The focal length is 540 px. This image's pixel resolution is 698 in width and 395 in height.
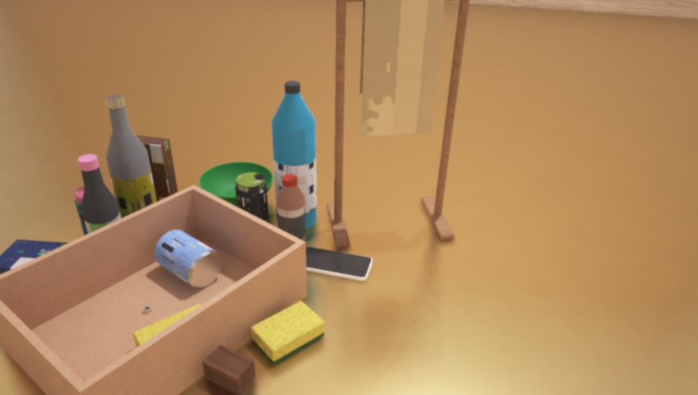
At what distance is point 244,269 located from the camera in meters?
1.036

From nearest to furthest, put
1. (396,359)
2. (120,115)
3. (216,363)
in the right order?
(216,363) → (396,359) → (120,115)

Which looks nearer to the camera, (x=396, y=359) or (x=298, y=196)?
(x=396, y=359)

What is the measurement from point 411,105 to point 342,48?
0.176 metres

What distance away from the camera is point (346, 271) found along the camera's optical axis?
3.373 ft

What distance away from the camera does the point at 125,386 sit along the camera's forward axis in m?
0.702

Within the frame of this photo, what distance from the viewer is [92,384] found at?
2.159ft

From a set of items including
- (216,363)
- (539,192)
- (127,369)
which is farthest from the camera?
(539,192)

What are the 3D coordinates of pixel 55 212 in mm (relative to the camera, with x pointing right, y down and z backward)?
(-649, 34, -1195)

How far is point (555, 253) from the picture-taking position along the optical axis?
110.8 cm

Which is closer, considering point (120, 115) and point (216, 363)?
point (216, 363)

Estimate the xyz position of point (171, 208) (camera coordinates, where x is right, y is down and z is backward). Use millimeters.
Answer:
(-340, 21, -1036)

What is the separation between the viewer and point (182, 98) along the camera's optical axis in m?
1.801

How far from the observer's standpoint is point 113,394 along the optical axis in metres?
0.690

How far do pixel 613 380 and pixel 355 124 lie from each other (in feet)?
3.390

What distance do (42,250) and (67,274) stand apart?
156 mm

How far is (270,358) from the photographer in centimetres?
84.6

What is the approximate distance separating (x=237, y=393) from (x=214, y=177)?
61.0 cm

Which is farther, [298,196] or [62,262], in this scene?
[298,196]

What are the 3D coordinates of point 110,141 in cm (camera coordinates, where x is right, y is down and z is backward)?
(-44.5, -10.4, -100.9)

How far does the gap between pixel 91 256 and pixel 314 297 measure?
0.391m

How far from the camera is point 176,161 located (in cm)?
141.4

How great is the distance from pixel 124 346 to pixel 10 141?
945 mm
